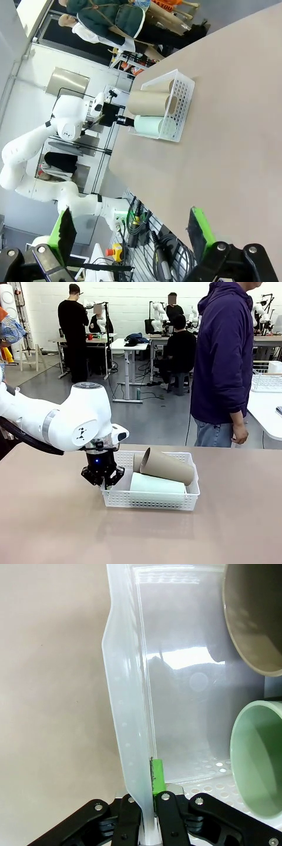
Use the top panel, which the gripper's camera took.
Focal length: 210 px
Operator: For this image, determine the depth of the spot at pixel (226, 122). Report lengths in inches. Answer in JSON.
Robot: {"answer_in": 17.9}
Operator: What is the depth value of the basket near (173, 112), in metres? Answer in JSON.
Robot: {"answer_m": 0.596}
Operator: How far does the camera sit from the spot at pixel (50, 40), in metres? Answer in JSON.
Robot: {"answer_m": 3.862}
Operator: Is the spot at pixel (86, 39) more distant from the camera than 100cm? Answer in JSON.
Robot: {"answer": true}
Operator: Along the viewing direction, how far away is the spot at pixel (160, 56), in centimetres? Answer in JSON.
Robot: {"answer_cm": 268.6}
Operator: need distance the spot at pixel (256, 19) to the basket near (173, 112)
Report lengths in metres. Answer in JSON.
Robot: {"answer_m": 0.346}
